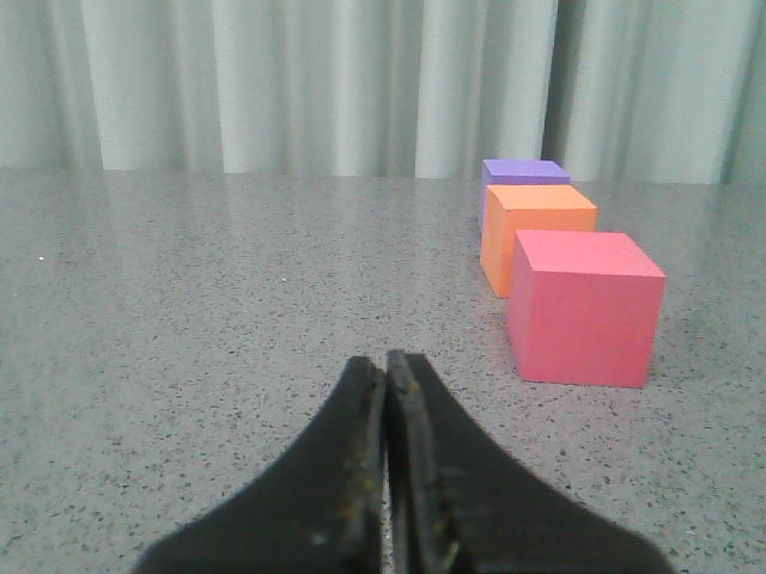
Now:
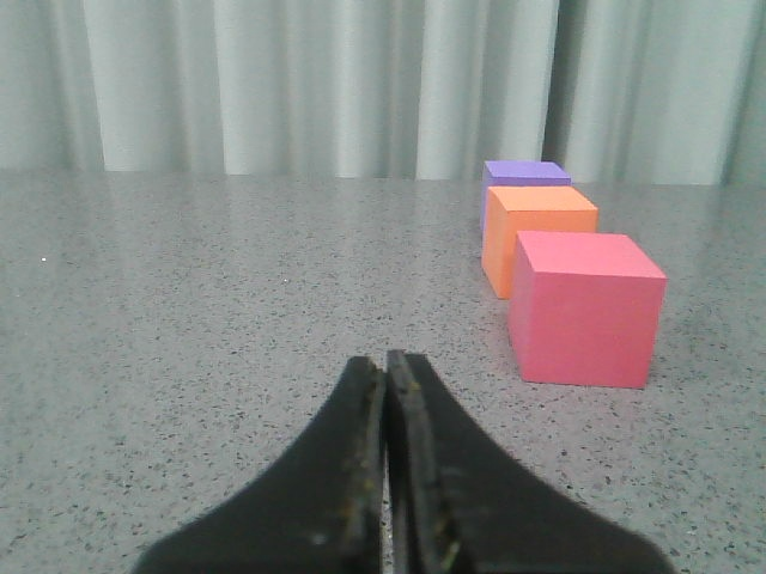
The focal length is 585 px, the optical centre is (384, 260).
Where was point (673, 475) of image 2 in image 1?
[672, 475]
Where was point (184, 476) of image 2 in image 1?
[182, 476]
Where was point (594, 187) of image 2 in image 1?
[593, 185]
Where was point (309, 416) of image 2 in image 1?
[307, 416]
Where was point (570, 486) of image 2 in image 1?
[569, 485]
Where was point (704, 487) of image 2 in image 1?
[703, 487]
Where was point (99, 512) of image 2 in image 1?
[96, 512]
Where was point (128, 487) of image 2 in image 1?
[125, 487]
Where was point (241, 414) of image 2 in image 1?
[238, 414]
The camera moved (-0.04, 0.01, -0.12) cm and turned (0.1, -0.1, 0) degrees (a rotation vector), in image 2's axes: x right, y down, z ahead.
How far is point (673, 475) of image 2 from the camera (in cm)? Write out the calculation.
In image 1: (672, 475)
Lens distortion: small
Corrected for the turn = (672, 475) rotated by (-0.1, 0.1, 0) degrees = (673, 476)
Disparity in y = 476 - 475 = 1 px, too small to triangulate
Depth ≈ 23.6 cm
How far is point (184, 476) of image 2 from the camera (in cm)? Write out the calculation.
In image 1: (182, 476)
Lens distortion: small
Corrected for the turn = (182, 476) rotated by (-0.1, 0.1, 0) degrees = (183, 477)
Disparity in x = 183 - 184 = -1 px, too small to triangulate
Depth ≈ 23.1 cm
